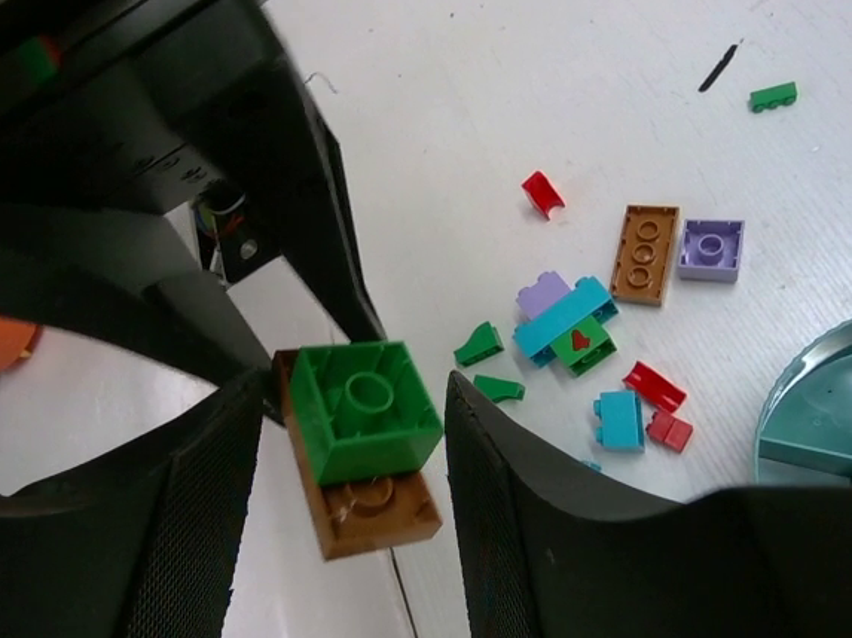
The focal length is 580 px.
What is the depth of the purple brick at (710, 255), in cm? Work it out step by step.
Actual size: about 3.6 cm
Edges: (708, 280), (713, 221)
Size in pixels = sqrt((713 - 708)^2 + (280 - 221)^2) = 59 px
Distance from the camera = focal length * actual size / size in pixels = 580 * 3.6 / 59 = 35.4 cm
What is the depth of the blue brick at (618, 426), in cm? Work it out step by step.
Actual size: about 3.3 cm
Edges: (615, 391), (621, 449)
Size in pixels = sqrt((621 - 615)^2 + (449 - 391)^2) = 58 px
Distance from the camera = focal length * actual size / size in pixels = 580 * 3.3 / 58 = 33.0 cm
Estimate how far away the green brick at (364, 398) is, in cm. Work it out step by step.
Actual size: about 3.6 cm
Edges: (355, 344), (377, 474)
Size in pixels = sqrt((377 - 355)^2 + (474 - 344)^2) = 132 px
Distance from the camera = focal length * actual size / size in pixels = 580 * 3.6 / 132 = 15.8 cm
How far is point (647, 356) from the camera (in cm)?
36.3
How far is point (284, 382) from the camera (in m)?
0.17
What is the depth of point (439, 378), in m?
0.43
